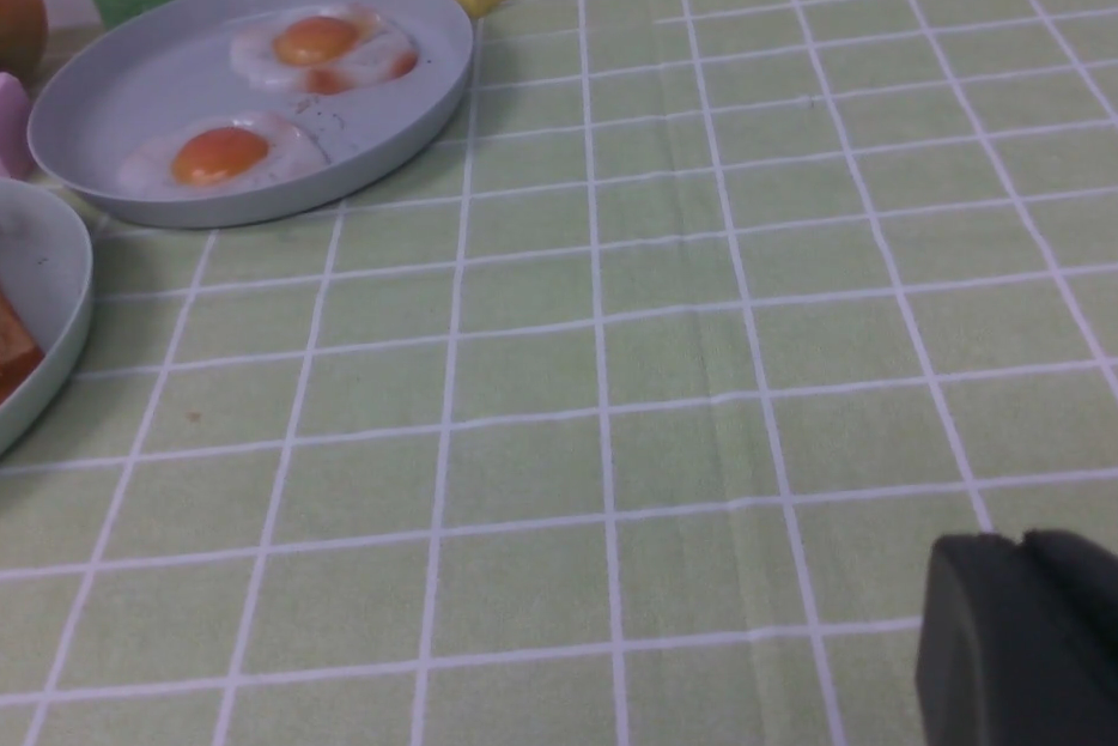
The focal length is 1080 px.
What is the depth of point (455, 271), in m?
0.379
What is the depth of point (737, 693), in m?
0.251
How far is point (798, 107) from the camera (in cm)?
42.8
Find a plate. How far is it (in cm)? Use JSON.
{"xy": [150, 80], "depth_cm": 50.1}
